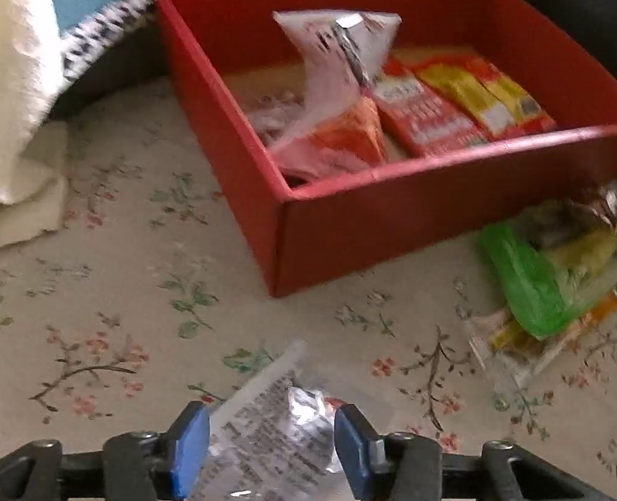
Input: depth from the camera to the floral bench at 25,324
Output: 17.9 centimetres
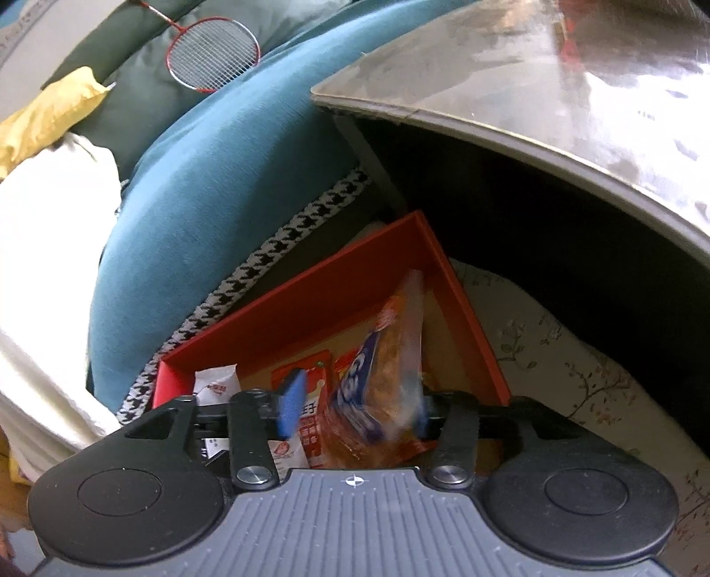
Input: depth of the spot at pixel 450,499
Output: 4.9 centimetres
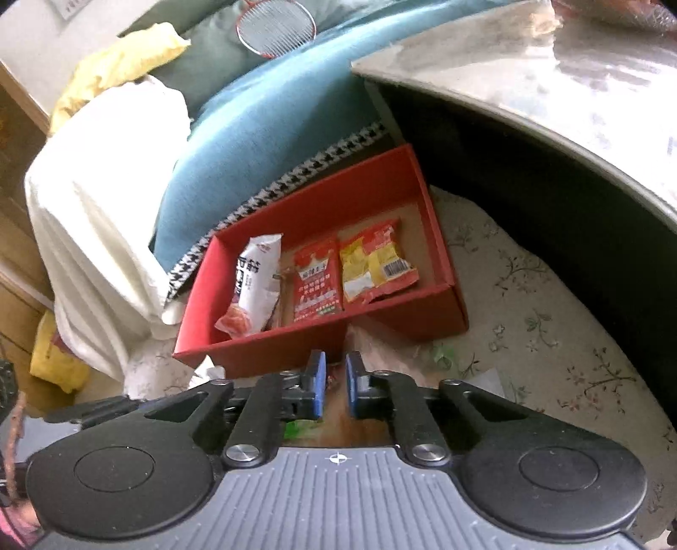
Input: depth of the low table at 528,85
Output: 14.9 centimetres
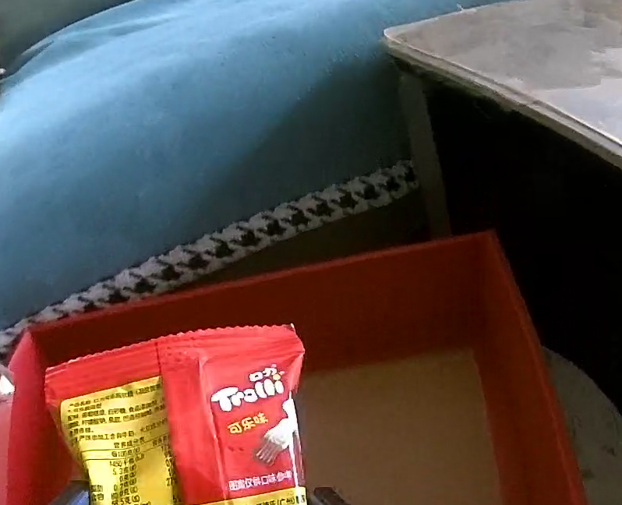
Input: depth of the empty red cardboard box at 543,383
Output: 20.7 centimetres
